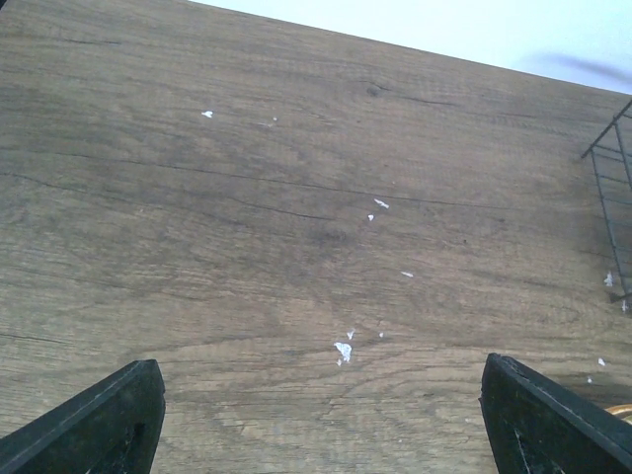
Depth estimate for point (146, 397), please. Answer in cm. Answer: About 8.6 cm.
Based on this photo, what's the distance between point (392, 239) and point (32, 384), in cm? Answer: About 28.1 cm.
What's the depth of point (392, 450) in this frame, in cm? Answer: About 26.5 cm.
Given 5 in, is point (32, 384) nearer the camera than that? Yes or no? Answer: No.
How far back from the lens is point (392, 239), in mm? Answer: About 342 mm.
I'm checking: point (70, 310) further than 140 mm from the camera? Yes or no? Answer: Yes.
